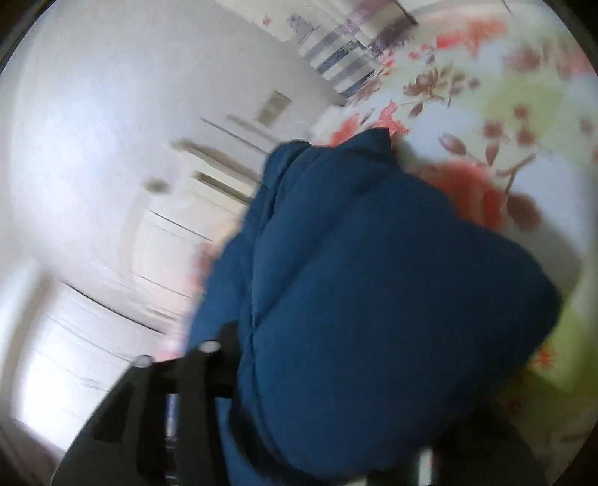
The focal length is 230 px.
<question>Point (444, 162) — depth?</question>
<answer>12.8 cm</answer>
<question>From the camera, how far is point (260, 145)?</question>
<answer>104.1 cm</answer>
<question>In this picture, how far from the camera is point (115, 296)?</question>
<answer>170.9 cm</answer>
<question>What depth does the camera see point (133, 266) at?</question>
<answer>139.7 cm</answer>
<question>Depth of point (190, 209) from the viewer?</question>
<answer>117.5 cm</answer>
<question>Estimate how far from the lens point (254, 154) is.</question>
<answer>107.1 cm</answer>
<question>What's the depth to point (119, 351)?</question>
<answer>161.8 cm</answer>
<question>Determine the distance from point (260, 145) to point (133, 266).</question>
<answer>126.7 cm</answer>
